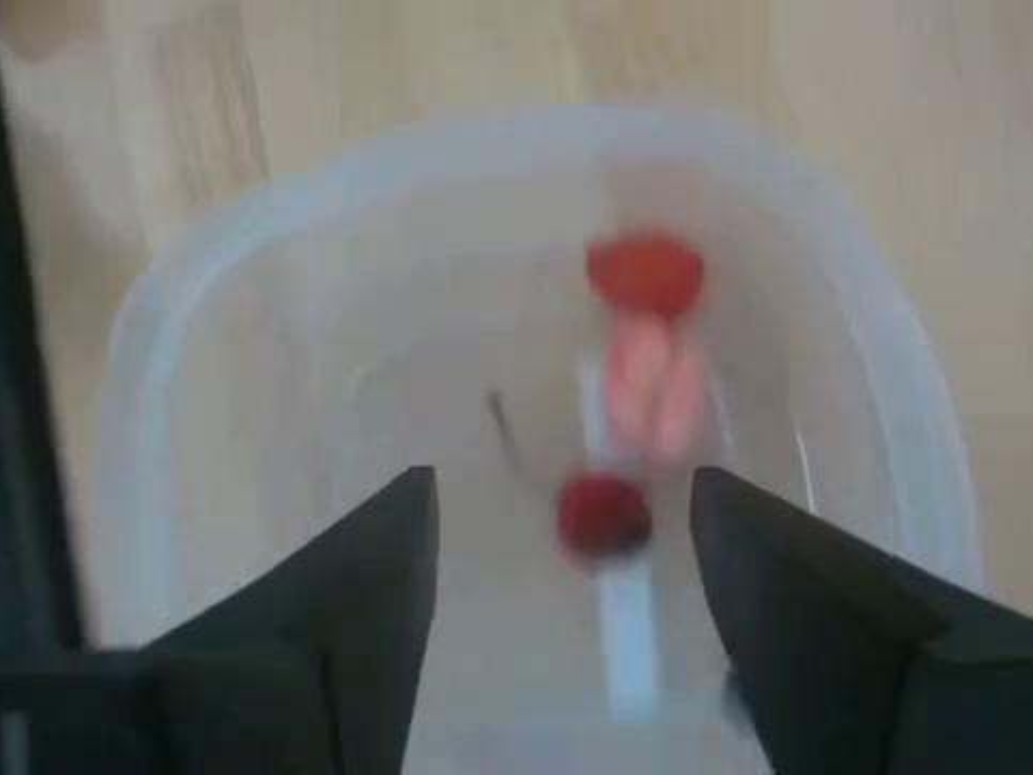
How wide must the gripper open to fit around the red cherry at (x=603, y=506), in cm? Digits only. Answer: 2.0
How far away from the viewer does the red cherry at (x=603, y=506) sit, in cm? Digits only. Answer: 15.5
